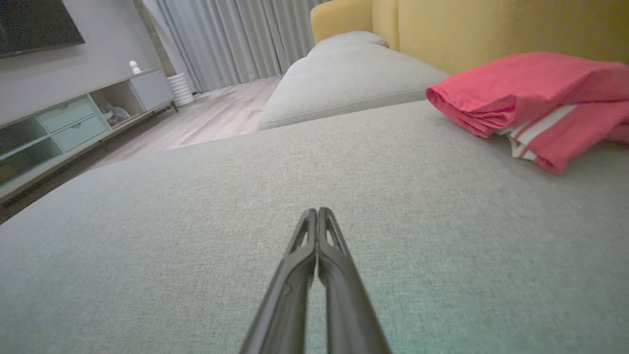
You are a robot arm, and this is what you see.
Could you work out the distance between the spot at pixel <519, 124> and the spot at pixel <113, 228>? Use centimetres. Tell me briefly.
Close to 41.3 cm.
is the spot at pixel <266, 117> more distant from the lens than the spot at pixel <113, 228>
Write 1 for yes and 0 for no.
1
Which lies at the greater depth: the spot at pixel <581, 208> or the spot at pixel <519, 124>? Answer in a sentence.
The spot at pixel <519, 124> is deeper.
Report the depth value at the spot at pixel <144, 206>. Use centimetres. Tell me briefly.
28.6 cm or so.
